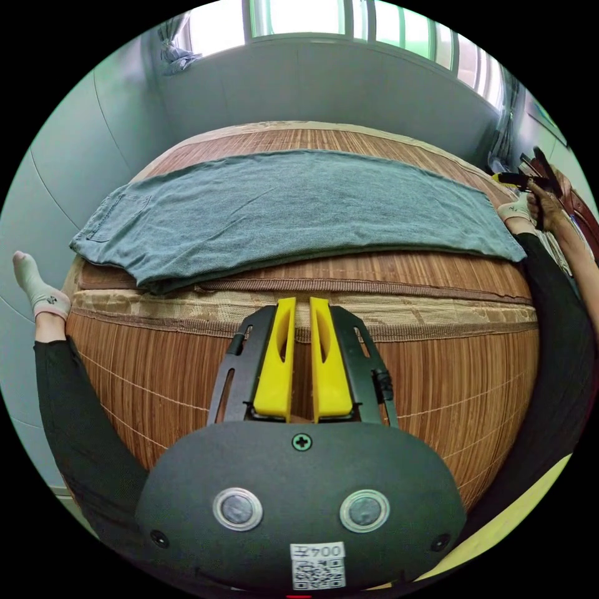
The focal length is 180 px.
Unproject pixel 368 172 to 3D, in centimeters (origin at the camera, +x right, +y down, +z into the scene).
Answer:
(13.0, -25.2, 26.7)

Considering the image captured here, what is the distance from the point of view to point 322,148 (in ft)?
1.144

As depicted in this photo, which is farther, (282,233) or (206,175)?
(206,175)

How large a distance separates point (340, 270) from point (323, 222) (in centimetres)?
7.4

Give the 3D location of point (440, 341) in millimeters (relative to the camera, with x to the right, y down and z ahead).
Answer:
(148, 39, 149)

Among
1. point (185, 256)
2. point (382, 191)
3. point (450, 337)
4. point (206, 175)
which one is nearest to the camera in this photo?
point (450, 337)

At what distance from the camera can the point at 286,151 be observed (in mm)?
318

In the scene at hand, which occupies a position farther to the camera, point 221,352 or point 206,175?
point 206,175

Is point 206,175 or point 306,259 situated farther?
point 206,175

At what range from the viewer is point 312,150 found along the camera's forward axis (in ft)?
1.013

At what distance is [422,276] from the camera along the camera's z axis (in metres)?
0.181

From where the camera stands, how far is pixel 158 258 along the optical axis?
0.190 m

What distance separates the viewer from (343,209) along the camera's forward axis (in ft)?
0.732

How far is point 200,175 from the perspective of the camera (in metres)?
0.312

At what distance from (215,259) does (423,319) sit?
0.793 ft

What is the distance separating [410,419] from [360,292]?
136 mm

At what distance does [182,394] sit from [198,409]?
0.024 meters

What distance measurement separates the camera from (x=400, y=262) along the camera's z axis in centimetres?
19.0

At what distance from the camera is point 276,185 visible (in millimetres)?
252

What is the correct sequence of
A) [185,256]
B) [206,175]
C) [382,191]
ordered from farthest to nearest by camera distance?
[206,175] > [382,191] > [185,256]

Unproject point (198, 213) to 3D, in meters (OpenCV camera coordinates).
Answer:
(-0.173, -0.155, 0.246)

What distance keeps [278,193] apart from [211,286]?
17.3 cm

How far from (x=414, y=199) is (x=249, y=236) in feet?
0.910
